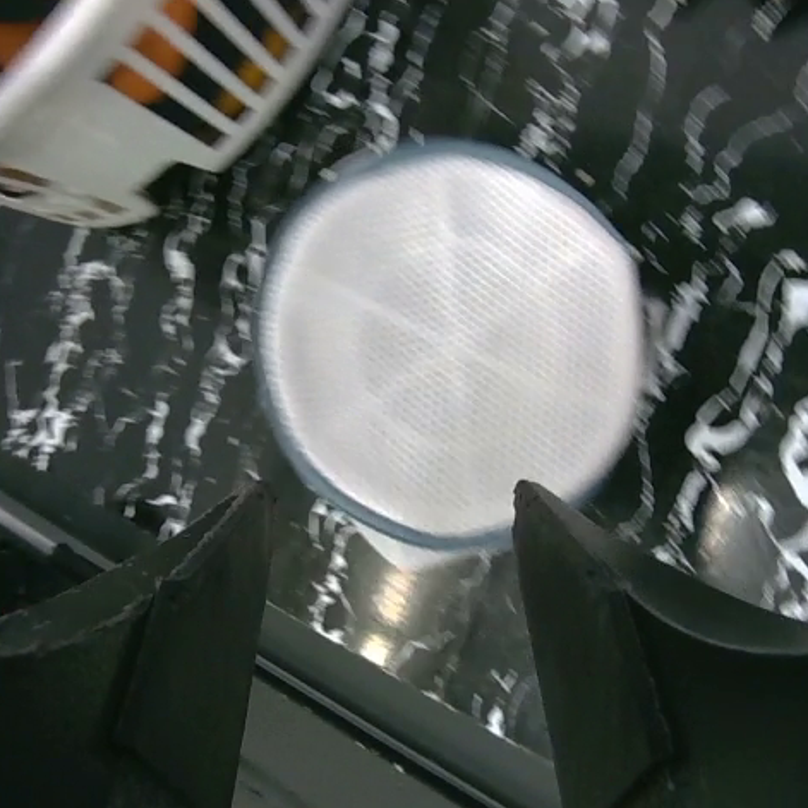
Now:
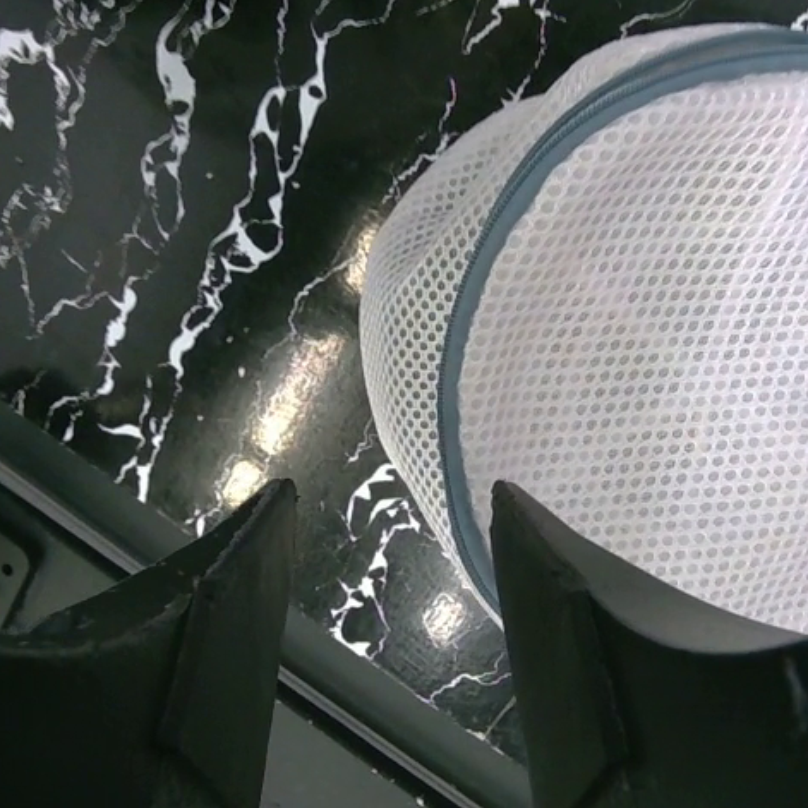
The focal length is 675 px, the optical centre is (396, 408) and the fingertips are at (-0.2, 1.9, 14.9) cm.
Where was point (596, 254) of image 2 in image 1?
[342, 279]
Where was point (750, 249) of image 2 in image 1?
[443, 260]
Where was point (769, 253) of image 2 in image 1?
[456, 260]
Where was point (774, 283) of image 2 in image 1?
[467, 276]
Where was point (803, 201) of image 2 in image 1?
[463, 227]
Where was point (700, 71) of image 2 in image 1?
[365, 173]
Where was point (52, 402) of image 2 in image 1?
[117, 489]
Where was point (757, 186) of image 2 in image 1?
[430, 223]
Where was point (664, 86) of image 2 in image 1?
[346, 185]
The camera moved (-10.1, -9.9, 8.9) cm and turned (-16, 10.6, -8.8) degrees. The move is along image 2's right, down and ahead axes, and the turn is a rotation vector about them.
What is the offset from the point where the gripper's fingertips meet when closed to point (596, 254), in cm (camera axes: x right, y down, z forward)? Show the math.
Same point in image 1: (342, 279)
Lens distortion: small
Without the rotation = (342, 279) rotated by (16, -10.6, 8.8) degrees = (239, 40)
Disparity in x = 239 - 596 = -357 px
Pixels from centre = 239 - 396 = -157 px
Depth = (focal length * move right - pixels from centre * move ahead) / disparity = (675 * (-10.1) - (-157) * 8.9) / (-357) = (-6817.5 - (-1397.3)) / (-357) = -5420.2 / (-357) = 15.2 cm
Right of the camera = (x - centre x) * depth / focal length = (596 - 396) * 15.2 / 675 = 4.5 cm
Down from the camera = (y - centre y) * depth / focal length = (254 - 408) * 15.2 / 675 = -3.5 cm
Offset = (right, down, depth) - fingertips = (4.5, -3.5, 15.2) - (-0.2, 1.9, 14.9) = (4.7, -5.4, 0.3) cm
Between the fingers? no
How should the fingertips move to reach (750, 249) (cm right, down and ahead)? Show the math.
Same point in image 1: (443, 260)
Lens distortion: small
Without the rotation = (443, 260) rotated by (16, -10.6, 8.8) degrees = (356, 44)
Disparity in x = 356 - 750 = -394 px
Pixels from centre = 356 - 396 = -40 px
Depth = (focal length * move right - pixels from centre * move ahead) / disparity = (675 * (-10.1) - (-40) * 8.9) / (-394) = (-6817.5 - (-356)) / (-394) = -6461.5 / (-394) = 16.4 cm
Right of the camera = (x - centre x) * depth / focal length = (750 - 396) * 16.4 / 675 = 8.6 cm
Down from the camera = (y - centre y) * depth / focal length = (249 - 408) * 16.4 / 675 = -3.9 cm
Offset = (right, down, depth) - fingertips = (8.6, -3.9, 16.4) - (-0.2, 1.9, 14.9) = (8.8, -5.8, 1.5) cm
Between the fingers? no
